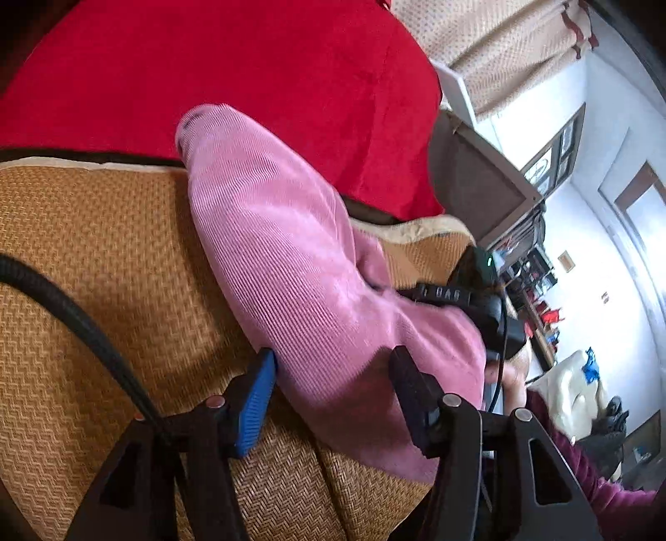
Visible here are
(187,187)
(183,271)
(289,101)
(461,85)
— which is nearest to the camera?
(183,271)

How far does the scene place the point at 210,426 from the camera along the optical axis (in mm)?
63

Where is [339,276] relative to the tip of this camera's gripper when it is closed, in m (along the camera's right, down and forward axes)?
(0.004, -0.040, 0.012)

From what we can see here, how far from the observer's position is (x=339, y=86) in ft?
1.226

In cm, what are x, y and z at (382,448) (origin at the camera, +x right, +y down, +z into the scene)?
(2.8, 9.0, 11.8)

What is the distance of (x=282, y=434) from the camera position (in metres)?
0.154

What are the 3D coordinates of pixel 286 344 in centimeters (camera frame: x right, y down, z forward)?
(-2.3, 3.0, 12.3)

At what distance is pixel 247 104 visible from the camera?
0.980 ft

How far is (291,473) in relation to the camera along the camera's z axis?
0.137 meters

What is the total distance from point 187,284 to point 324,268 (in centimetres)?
11.3

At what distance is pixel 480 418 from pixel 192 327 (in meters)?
0.174

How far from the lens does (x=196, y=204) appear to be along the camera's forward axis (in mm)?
150

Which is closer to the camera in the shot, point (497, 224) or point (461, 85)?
point (461, 85)

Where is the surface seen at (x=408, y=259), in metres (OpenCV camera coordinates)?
(0.168, -0.056, 0.548)

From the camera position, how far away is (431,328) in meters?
0.153

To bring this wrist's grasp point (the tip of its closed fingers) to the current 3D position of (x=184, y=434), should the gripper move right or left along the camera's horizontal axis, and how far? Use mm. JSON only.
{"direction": "left", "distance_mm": 46}

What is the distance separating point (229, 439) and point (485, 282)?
235 millimetres

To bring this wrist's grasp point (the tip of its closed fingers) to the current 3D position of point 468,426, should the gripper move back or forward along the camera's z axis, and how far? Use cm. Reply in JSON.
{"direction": "back", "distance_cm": 7.1}

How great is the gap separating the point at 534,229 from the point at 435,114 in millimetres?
660

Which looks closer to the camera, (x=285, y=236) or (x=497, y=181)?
(x=285, y=236)

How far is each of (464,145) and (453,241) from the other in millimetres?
540

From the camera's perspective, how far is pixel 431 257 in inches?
23.73

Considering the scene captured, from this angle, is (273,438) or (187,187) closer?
(273,438)

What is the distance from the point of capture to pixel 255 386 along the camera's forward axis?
0.089 meters

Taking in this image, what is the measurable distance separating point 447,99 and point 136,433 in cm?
113.4

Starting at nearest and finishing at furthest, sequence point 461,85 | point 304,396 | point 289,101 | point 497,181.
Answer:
point 304,396 → point 289,101 → point 461,85 → point 497,181

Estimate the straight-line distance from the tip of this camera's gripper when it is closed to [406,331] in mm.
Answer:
42
